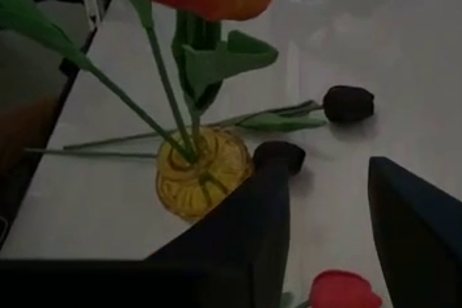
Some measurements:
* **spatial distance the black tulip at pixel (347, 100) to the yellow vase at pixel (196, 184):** 16 cm
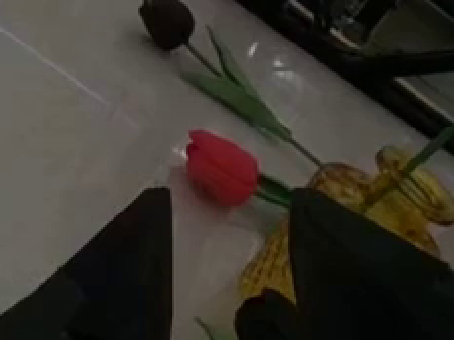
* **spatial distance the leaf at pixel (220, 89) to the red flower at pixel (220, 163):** 13 cm
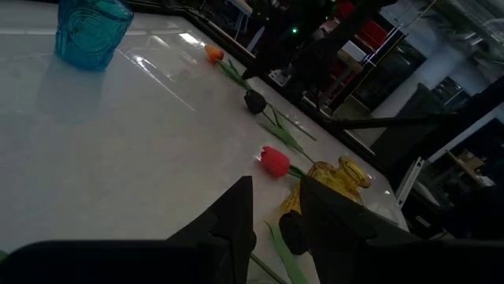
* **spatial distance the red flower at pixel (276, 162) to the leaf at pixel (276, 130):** 14 cm
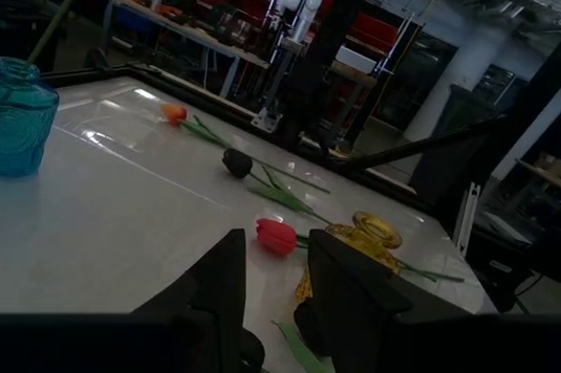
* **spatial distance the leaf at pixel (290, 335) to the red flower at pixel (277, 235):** 11 cm
